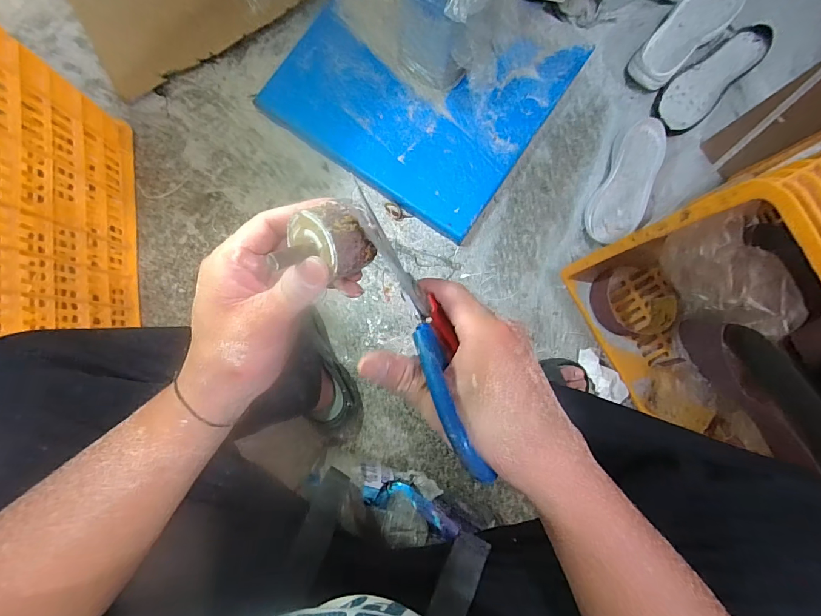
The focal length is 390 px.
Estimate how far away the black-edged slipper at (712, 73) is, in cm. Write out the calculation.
Edges: (665, 130), (770, 26)
True size across the view ≈ 29.6 cm
Apparent size = √((770 - 665)² + (130 - 26)²) = 148 px
Distance from the camera = focal length · true size / apparent size = 390 · 29.6 / 148 = 78.0 cm
